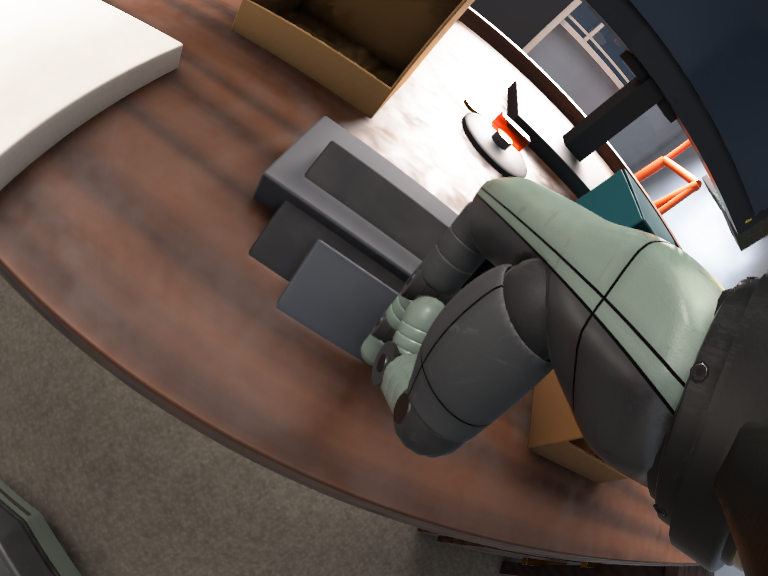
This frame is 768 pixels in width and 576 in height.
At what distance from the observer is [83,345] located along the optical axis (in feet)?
0.467

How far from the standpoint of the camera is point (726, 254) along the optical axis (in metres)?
1.463

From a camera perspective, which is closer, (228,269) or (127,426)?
(228,269)

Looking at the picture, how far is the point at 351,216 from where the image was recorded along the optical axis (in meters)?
0.222

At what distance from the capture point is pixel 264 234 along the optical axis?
20.4cm

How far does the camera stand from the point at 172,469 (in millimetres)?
680

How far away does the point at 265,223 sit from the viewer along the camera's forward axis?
215mm

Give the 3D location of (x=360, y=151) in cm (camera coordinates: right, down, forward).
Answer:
(-1.7, -10.1, 25.6)

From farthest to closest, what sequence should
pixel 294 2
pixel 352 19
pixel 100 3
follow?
pixel 352 19 > pixel 294 2 > pixel 100 3

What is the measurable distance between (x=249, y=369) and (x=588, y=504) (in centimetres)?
32.3

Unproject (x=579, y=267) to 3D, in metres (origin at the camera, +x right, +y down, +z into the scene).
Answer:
(0.044, -0.005, 0.075)

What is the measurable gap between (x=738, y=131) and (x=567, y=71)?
244.4 cm

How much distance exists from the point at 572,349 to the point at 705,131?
767 millimetres

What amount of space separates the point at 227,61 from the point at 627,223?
45.3cm

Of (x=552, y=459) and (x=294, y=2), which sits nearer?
(x=552, y=459)

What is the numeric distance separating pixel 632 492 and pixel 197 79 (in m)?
0.614

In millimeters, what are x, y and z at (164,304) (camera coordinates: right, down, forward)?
(-110, 8, 161)

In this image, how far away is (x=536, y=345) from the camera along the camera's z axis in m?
0.087

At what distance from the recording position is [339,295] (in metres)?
0.209

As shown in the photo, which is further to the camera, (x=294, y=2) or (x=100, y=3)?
(x=294, y=2)

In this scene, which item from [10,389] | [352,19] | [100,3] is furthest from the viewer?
[10,389]

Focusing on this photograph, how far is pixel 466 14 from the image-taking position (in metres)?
0.839

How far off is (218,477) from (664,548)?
35.64 inches
